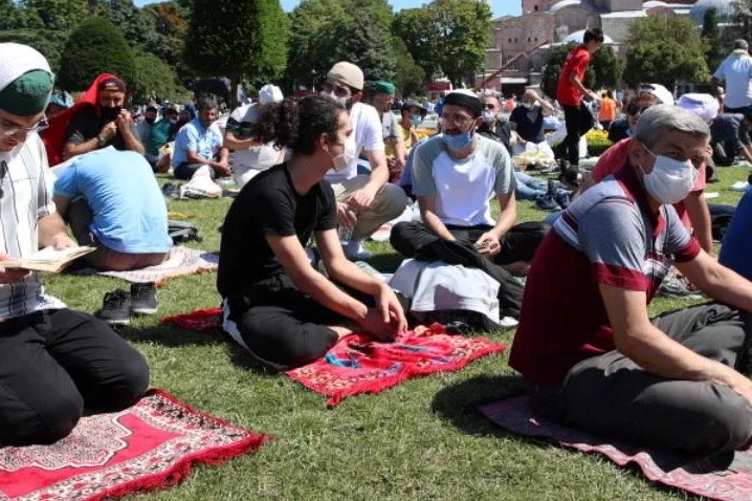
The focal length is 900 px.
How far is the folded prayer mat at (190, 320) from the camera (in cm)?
521.5
